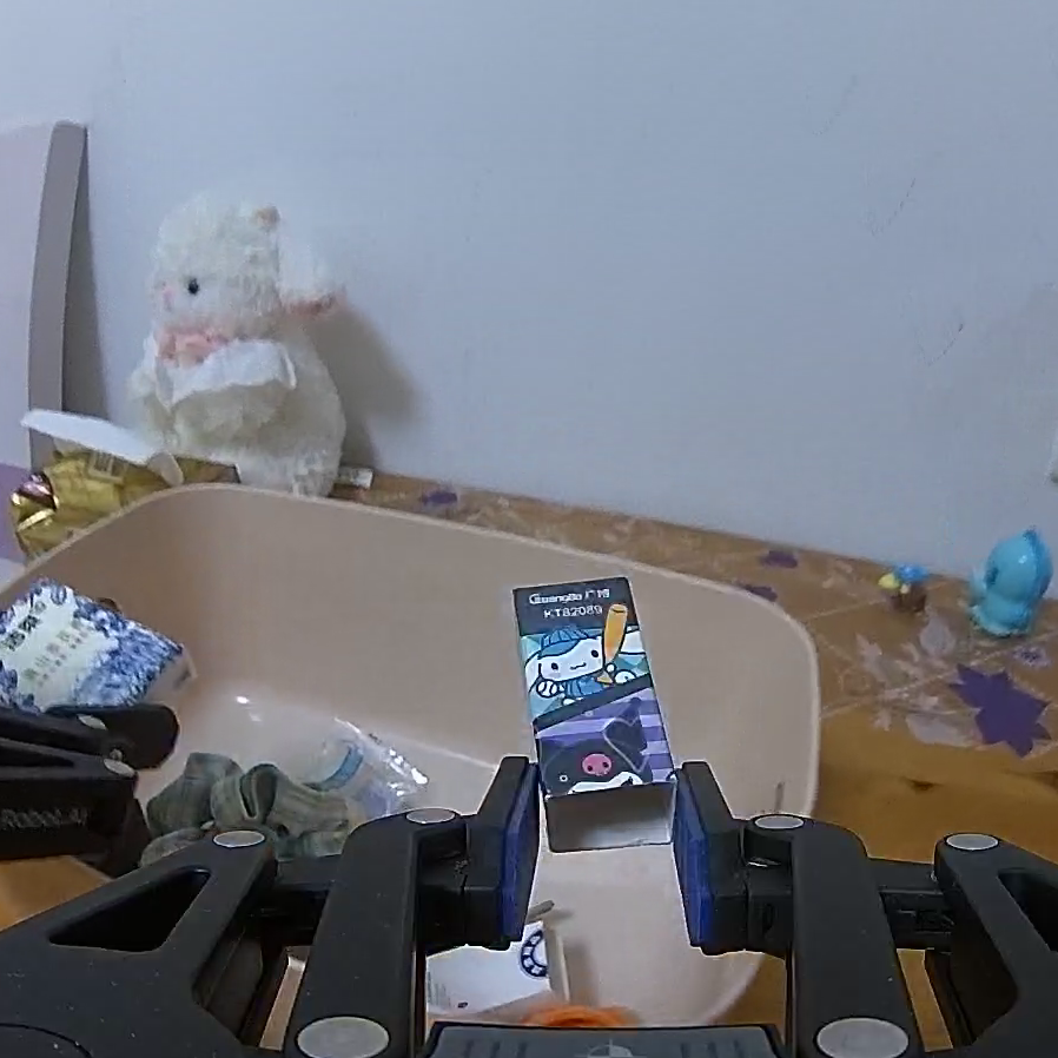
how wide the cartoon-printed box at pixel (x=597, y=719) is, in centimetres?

About 2.1 cm.

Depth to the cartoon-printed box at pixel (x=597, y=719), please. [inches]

About 5.7 in.

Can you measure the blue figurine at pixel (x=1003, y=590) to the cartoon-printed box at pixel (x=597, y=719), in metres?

About 0.458 m.

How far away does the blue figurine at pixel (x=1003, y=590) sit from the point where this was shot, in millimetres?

About 526 mm.

